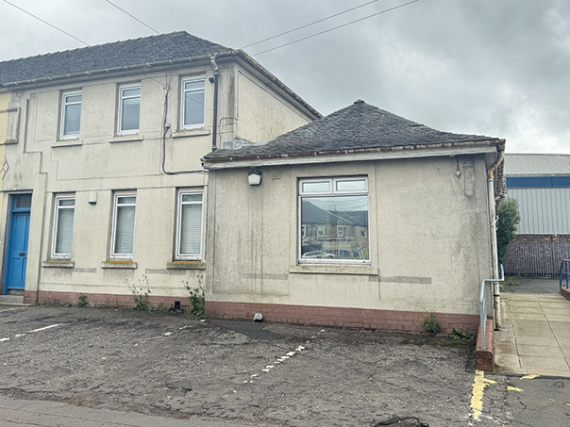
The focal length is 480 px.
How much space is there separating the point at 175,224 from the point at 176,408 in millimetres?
6829

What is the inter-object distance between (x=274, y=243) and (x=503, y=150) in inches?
175

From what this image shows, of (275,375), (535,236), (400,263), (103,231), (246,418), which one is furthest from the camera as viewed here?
(535,236)

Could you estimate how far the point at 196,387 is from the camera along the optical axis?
5821 mm

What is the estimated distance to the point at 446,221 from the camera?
8499mm

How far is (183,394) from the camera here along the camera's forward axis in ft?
18.4

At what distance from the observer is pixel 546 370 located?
644 cm

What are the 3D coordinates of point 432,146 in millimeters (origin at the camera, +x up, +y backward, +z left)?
(1154, -8341, -2539)

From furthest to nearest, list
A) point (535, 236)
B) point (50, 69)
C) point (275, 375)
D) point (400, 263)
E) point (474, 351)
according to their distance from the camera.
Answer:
point (535, 236), point (50, 69), point (400, 263), point (474, 351), point (275, 375)

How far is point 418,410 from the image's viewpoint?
16.4 ft

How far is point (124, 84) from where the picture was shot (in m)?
12.7

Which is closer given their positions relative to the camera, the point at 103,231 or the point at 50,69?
the point at 103,231

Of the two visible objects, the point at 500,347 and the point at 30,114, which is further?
the point at 30,114

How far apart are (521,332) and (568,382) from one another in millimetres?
2761

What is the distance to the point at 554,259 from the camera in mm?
23878

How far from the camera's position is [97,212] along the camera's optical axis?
1227 cm

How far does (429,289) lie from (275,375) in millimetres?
3550

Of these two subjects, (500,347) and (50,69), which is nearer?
(500,347)

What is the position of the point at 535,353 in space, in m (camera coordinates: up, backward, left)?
(-2.09, -7.32, -3.75)

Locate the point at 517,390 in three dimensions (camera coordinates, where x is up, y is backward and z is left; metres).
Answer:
(-2.05, -5.66, -2.69)

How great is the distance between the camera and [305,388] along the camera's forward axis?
574cm

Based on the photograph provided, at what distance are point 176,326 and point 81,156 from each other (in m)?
5.96

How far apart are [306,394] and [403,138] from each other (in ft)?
17.5
